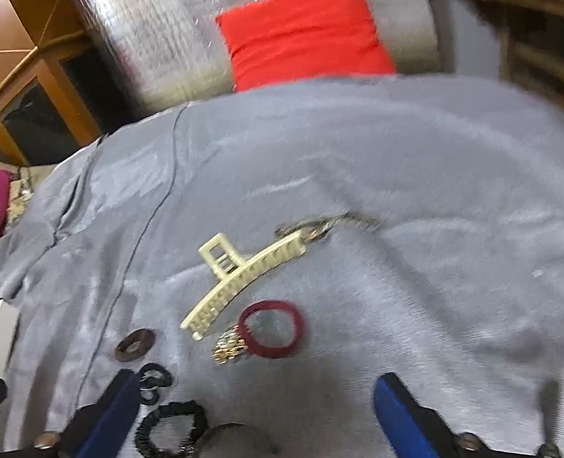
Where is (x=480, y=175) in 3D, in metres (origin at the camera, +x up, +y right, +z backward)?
(0.067, 0.220, -0.313)

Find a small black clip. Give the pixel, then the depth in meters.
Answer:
(152, 383), 0.232 meters

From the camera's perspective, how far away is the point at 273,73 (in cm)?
74.6

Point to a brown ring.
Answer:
[136,344]

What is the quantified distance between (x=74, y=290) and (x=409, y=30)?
40.54 inches

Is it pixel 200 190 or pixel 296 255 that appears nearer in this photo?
pixel 296 255

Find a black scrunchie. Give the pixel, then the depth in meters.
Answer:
(172, 432), 0.200 meters

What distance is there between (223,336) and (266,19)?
830 mm

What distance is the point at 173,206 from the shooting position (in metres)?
0.479

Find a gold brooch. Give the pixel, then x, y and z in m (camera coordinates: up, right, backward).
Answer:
[231,347], at (-0.091, -0.039, -0.238)

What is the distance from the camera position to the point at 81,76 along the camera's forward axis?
82.5cm

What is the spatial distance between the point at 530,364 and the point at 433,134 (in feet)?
1.066

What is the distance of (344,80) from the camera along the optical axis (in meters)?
0.662

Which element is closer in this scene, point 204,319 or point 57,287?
point 204,319

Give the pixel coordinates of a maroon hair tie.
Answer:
(272, 329)

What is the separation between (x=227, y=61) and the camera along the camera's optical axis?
934mm

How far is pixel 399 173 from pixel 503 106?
285mm

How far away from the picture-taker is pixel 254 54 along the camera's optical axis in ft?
2.533

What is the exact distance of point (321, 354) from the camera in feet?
0.718

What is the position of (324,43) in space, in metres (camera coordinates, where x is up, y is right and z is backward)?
(0.462, 0.111, -0.713)

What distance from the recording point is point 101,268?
1.299ft

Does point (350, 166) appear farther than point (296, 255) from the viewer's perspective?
Yes
